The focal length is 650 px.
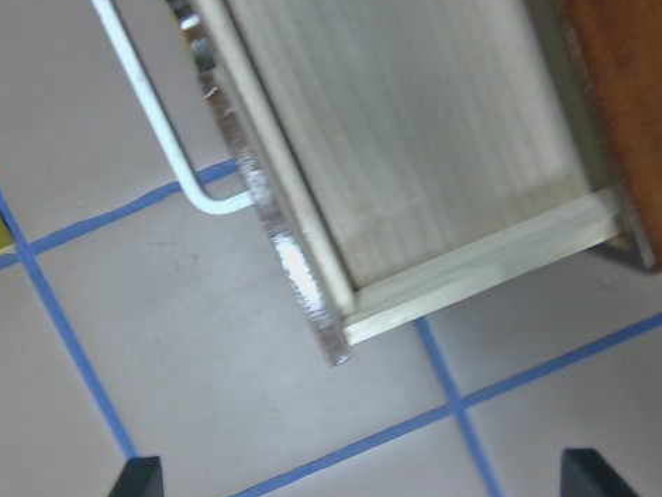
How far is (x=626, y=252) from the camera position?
33.6 cm

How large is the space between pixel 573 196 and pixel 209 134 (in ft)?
0.79

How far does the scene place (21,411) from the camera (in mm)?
475

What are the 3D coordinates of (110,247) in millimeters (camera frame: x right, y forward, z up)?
(-156, 458, 1)

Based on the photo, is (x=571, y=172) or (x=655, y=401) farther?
(x=655, y=401)

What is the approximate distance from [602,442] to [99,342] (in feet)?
1.27

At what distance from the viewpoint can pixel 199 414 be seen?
0.48 meters

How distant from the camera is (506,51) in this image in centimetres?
36.7

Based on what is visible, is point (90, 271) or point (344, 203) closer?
point (344, 203)

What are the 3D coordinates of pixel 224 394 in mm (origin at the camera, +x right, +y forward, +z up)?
(-79, 483, -108)

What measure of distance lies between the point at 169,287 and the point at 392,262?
0.567ft

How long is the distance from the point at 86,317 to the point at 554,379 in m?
0.35

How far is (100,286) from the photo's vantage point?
462 mm

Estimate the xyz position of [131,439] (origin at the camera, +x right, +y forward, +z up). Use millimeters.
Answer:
(-148, 483, -142)

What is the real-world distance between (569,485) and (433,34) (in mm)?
279

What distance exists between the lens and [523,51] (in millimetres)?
366

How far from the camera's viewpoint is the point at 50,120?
1.443 feet

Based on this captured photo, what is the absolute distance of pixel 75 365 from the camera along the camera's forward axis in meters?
0.47

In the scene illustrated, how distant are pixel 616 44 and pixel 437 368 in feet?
0.89

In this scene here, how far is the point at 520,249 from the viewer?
33.7cm
